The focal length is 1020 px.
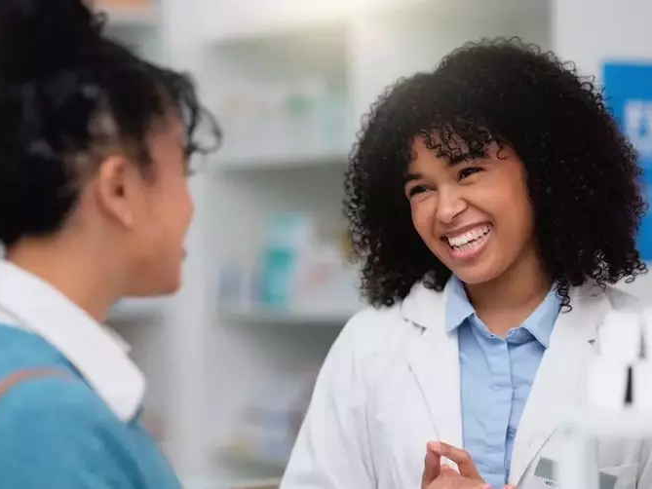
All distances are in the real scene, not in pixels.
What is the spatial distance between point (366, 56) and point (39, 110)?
212 centimetres

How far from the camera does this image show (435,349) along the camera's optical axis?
1677mm

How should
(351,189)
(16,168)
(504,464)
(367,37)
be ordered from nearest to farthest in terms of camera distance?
(16,168)
(504,464)
(351,189)
(367,37)

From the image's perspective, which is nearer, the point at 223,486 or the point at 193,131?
the point at 193,131

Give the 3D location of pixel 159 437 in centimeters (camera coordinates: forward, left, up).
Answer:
(344, 57, -66)

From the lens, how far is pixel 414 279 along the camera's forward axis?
1.80m

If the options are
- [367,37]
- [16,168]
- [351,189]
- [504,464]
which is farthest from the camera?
[367,37]

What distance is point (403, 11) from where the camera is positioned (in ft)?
9.48

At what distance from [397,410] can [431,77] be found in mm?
547

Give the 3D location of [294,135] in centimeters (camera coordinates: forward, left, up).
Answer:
(331, 10, 35)

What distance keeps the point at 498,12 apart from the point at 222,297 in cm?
132

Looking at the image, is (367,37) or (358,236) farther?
(367,37)

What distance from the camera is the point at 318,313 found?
320 cm

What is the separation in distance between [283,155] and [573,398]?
201 cm

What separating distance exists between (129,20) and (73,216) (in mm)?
2451

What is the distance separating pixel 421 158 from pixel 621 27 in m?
1.03

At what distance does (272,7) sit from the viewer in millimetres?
3401

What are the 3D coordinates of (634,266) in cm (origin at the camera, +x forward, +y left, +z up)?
(168, -51, -4)

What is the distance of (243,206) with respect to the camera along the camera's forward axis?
11.4 feet

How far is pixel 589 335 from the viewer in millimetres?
1592

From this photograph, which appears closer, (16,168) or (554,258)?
(16,168)

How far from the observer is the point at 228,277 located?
11.2 feet

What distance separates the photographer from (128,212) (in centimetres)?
98
